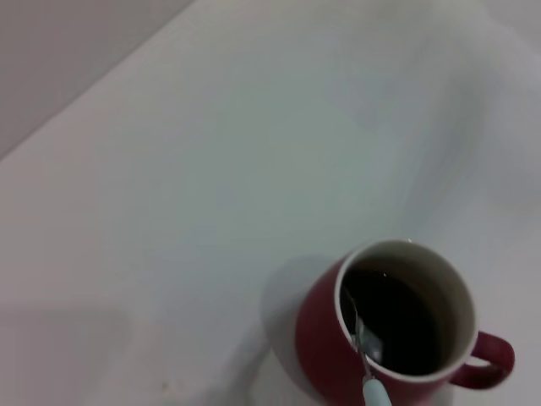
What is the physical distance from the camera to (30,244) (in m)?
0.347

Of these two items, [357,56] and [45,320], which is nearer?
[45,320]

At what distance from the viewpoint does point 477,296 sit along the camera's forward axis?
0.378m

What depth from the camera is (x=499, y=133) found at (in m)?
0.462

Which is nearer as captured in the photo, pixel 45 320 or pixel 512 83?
pixel 45 320

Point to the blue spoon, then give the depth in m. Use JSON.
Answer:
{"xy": [365, 359], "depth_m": 0.249}

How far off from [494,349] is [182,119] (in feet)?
0.907

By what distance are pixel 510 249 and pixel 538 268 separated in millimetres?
24

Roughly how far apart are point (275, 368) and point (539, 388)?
180mm

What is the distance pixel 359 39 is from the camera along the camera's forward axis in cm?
49.6

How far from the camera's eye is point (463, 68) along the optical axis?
0.497 meters

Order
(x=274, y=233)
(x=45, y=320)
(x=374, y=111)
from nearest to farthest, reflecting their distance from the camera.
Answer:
1. (x=45, y=320)
2. (x=274, y=233)
3. (x=374, y=111)

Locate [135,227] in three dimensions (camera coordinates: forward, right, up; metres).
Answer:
(0.364, -0.091, -0.016)

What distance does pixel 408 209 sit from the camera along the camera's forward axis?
16.00 inches

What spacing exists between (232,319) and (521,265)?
22.7cm

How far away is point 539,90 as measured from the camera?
1.635 feet

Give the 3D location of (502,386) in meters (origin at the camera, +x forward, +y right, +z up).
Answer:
(0.347, 0.159, -0.121)

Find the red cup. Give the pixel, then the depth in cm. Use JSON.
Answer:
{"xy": [325, 338], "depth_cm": 27.7}

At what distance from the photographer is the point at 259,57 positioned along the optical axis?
46.4cm
